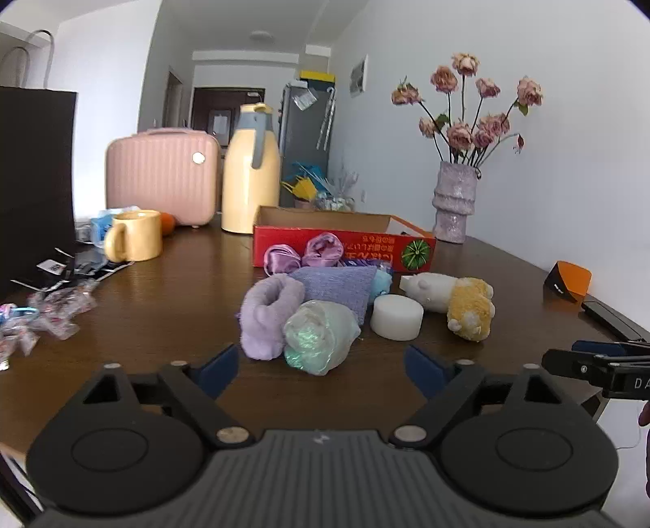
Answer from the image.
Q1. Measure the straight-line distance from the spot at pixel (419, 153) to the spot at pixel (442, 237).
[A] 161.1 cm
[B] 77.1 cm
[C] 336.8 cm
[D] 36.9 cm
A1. [B]

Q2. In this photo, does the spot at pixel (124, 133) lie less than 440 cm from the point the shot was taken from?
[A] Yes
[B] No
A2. [A]

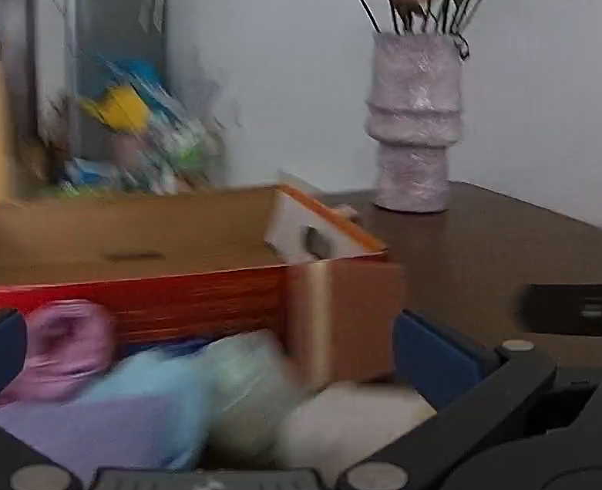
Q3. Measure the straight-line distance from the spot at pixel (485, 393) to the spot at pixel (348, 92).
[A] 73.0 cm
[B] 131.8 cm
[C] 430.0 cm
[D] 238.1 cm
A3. [B]

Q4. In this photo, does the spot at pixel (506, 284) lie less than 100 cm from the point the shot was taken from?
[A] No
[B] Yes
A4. [B]

